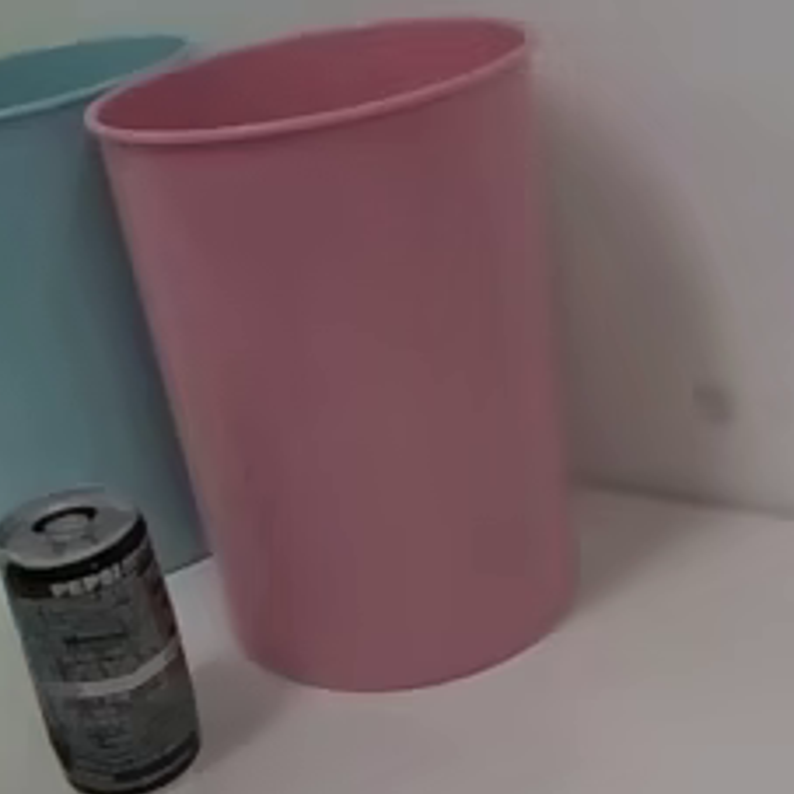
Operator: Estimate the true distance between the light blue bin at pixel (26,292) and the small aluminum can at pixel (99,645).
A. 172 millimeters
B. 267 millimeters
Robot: A
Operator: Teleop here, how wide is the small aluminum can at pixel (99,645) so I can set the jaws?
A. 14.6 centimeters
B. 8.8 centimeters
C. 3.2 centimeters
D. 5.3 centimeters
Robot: D
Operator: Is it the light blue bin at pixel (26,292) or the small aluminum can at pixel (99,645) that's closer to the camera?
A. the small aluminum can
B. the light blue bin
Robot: A
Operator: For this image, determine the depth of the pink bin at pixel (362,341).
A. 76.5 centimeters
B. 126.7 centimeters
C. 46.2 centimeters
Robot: C
